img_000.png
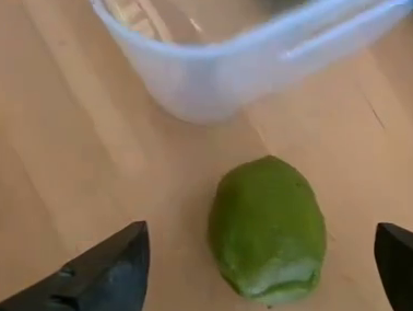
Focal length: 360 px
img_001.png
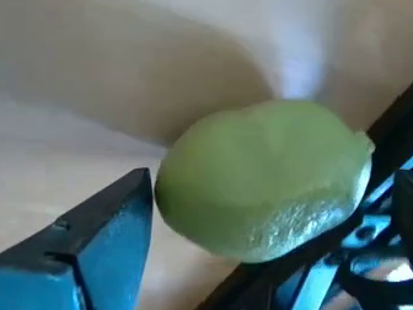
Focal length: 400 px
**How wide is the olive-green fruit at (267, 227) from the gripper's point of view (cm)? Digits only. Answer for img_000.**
4.1

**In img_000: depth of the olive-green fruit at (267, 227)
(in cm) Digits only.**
12.0

